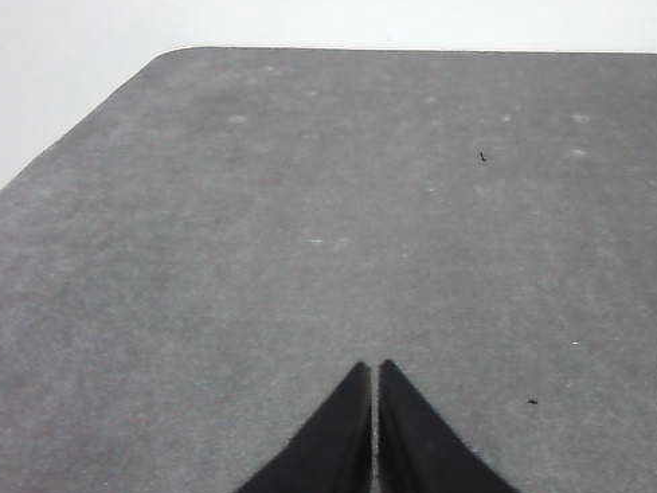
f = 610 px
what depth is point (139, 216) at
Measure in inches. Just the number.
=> 16.0
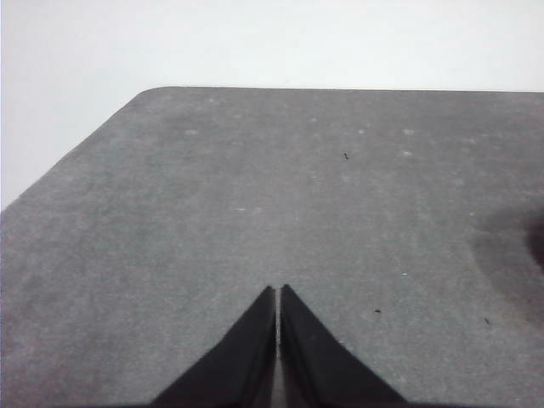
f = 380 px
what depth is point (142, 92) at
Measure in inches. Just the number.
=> 27.0
